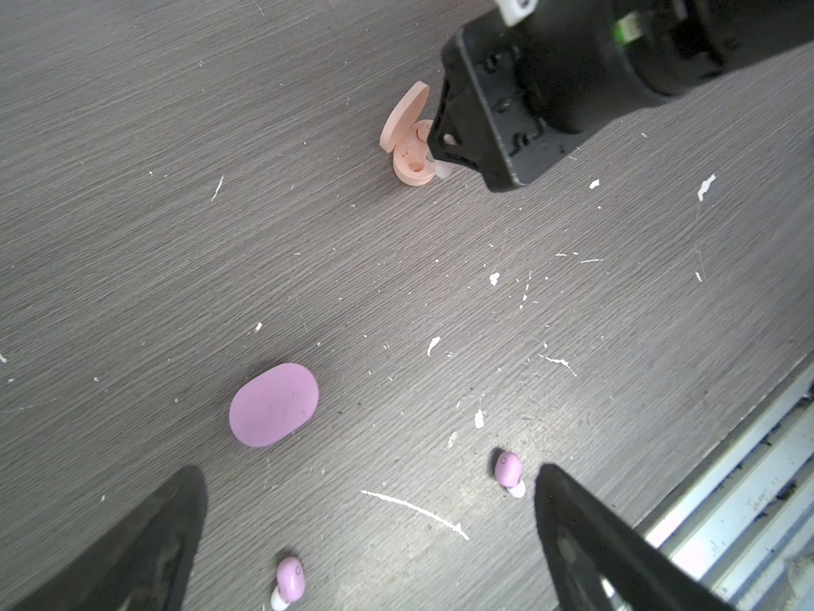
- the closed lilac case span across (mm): 41
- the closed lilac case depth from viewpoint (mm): 223
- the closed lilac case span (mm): 60
